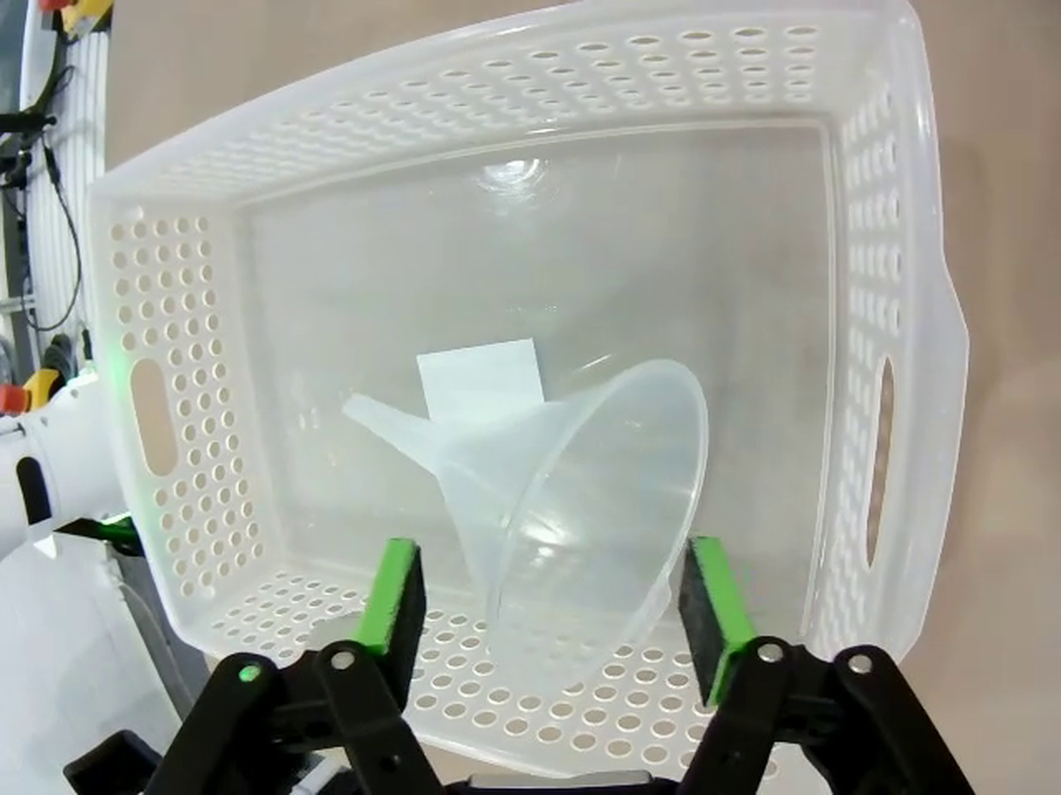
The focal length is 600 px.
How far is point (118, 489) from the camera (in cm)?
46.7
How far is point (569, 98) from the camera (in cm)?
16.0
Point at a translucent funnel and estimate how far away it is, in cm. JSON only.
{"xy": [572, 496], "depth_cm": 22.5}
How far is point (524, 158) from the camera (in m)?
0.198
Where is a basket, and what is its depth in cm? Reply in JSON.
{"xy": [620, 183], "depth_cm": 18.9}
